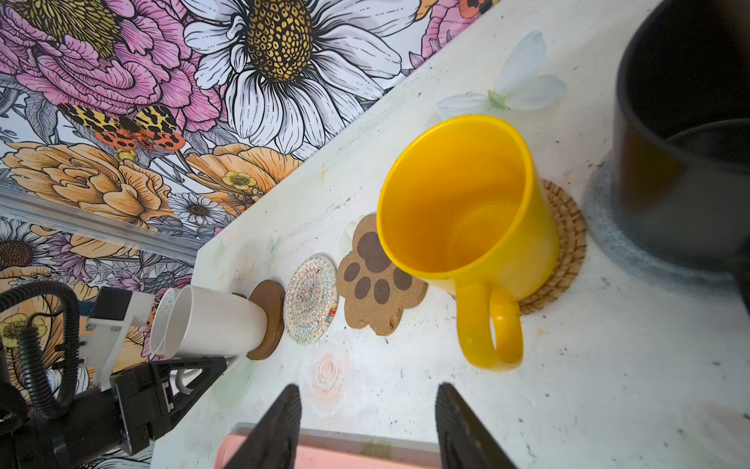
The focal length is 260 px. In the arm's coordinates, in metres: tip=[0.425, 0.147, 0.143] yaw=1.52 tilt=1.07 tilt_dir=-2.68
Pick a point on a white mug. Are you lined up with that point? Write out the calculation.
White mug: at (215, 321)
Where the gripper would land, going straight down: (487, 382)
Offset right in the image ≈ -0.271 m
Offset up in the image ≈ 0.058 m
Image right, in the arm's axes = (cos(yaw), sin(yaw)) = (cos(1.52), sin(1.52)) = (0.051, 0.999)
Image up, in the arm's axes = (-sin(yaw), cos(yaw)) = (-0.999, 0.051)
Move = offset right × image right + offset up × image up = -0.271 × (0.051, 0.999) + 0.058 × (-0.999, 0.051) = (-0.072, -0.268) m
Goal = tip + move = (0.425, 0.147) + (-0.072, -0.268) = (0.353, -0.121) m
Distance to move = √((-0.072)² + (-0.268)²) = 0.278 m
Lined up (within 0.02 m)? 0.278 ≥ 0.02, so no
